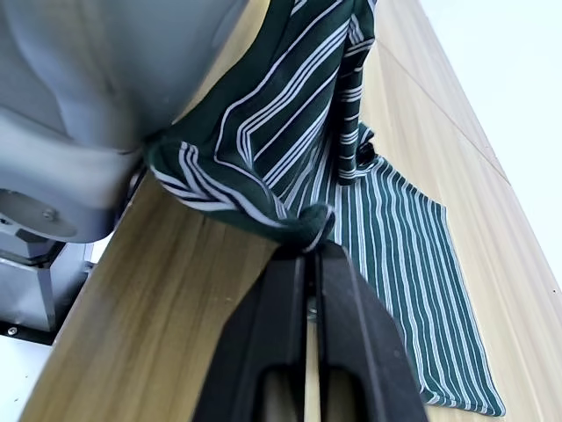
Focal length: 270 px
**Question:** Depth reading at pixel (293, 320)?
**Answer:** 6.3 centimeters

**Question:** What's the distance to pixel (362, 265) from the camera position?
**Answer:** 23.7 centimeters

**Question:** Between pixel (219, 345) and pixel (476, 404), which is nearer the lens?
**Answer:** pixel (219, 345)

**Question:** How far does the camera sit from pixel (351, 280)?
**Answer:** 6.9 centimeters

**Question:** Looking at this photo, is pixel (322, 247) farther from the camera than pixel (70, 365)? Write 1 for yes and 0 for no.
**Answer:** 0

